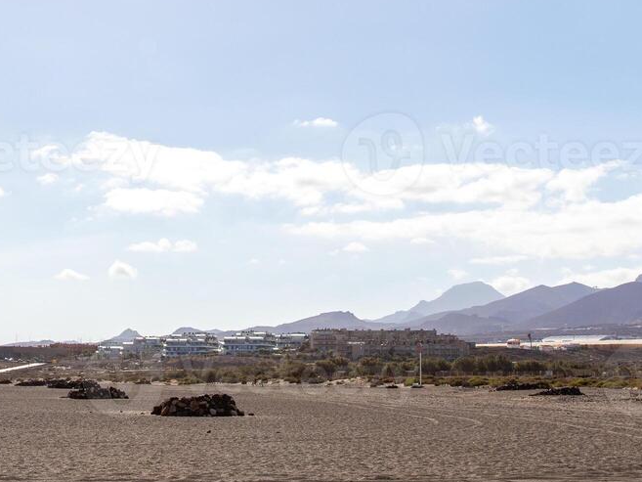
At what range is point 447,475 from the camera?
793 inches

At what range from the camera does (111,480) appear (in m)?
18.9

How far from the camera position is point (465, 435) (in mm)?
29917

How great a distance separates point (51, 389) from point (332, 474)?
6218 centimetres

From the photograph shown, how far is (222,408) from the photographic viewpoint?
40.2 meters

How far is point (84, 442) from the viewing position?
27.0 metres

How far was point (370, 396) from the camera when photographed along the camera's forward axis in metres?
61.1

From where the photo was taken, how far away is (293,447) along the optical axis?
85.4ft

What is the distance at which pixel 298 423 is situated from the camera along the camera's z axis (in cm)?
3528

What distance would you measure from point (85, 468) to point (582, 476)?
898cm

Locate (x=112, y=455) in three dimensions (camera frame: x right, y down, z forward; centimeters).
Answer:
(-448, 461, 2357)

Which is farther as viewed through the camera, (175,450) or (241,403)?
(241,403)

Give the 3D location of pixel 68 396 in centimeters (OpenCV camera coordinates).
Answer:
(-1426, 884, 6161)

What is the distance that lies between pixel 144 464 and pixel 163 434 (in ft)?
27.7

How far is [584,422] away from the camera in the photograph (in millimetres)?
35170

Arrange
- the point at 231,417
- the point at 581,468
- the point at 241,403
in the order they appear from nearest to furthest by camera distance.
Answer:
1. the point at 581,468
2. the point at 231,417
3. the point at 241,403

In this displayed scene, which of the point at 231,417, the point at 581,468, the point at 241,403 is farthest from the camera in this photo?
the point at 241,403

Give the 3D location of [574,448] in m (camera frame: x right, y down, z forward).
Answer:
(5.63, 4.66, 25.98)

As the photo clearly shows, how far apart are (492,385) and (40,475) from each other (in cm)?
5396

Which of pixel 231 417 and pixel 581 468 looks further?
pixel 231 417

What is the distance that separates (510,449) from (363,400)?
30139mm

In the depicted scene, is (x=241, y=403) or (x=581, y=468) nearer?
(x=581, y=468)

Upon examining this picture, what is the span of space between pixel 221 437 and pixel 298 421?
7.52 meters
